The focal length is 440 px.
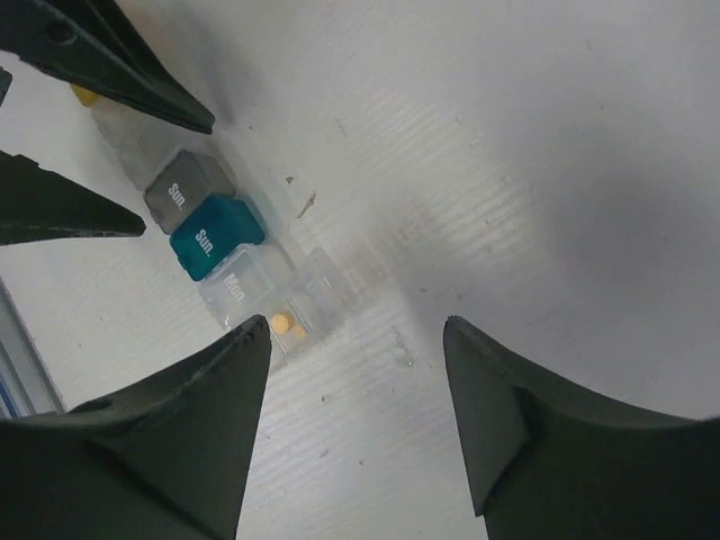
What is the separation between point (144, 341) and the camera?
267 mm

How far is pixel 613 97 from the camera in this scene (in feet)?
0.54

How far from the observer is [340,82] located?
0.673 ft

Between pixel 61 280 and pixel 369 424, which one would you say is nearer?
pixel 369 424

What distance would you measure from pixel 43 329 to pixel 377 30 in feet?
0.96

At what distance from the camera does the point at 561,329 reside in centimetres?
17.9

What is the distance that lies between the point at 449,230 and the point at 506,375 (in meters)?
0.11

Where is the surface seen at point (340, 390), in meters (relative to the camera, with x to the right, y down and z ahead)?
(-0.011, 0.059, 0.220)

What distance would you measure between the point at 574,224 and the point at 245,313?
0.497 ft

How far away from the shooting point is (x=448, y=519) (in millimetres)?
205

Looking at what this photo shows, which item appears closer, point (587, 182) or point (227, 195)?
point (587, 182)

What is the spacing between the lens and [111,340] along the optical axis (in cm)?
27.7

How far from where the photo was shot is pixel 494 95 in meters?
0.18

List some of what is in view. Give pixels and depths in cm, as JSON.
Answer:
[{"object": "pills", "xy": [281, 324], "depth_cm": 22.3}]

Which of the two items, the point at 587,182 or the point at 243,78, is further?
the point at 243,78

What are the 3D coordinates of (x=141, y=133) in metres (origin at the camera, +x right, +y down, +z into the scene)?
(-0.115, -0.073, 0.227)

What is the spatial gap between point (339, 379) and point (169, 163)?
0.450 ft

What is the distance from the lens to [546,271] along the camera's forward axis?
0.18 metres
